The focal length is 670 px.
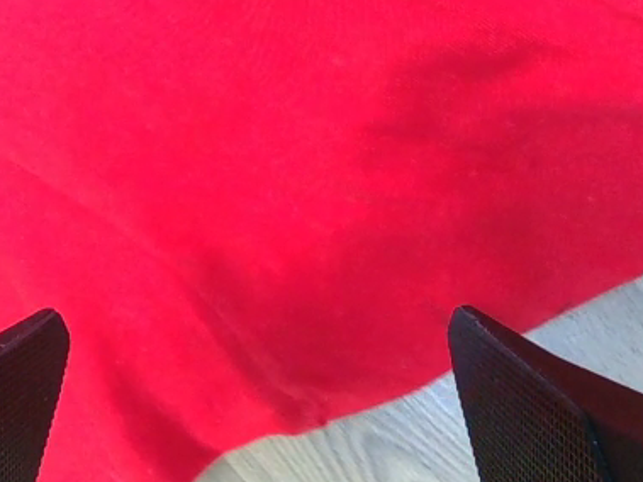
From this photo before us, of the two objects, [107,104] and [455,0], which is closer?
[455,0]

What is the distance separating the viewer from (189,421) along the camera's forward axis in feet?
0.655

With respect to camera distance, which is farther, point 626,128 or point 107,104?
point 107,104

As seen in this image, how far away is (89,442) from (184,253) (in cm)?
8.1

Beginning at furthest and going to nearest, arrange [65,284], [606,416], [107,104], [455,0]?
1. [65,284]
2. [107,104]
3. [455,0]
4. [606,416]

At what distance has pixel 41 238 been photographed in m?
0.186

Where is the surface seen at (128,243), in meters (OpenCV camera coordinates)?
(-0.053, 0.001, 0.181)

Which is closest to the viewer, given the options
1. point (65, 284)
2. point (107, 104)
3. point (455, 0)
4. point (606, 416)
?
point (606, 416)

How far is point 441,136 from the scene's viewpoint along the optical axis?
15.3cm

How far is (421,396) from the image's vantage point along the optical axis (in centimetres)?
18.2

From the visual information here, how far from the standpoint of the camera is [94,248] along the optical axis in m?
0.184

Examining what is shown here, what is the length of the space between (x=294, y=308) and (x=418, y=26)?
77 mm

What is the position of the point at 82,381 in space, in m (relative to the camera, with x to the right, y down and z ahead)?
(-0.075, 0.044, 0.203)

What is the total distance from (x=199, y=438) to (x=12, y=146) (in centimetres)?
10.1

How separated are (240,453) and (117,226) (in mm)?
79

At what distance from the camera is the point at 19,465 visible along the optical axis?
0.120m

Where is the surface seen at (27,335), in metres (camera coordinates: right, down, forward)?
(-0.057, 0.018, 0.126)

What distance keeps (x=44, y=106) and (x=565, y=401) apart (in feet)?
0.469

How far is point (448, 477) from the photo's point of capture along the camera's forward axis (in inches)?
7.48

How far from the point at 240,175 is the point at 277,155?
11mm

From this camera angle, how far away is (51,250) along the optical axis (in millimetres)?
187

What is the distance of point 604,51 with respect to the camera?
13.9 cm

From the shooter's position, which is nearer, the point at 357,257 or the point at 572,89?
the point at 572,89
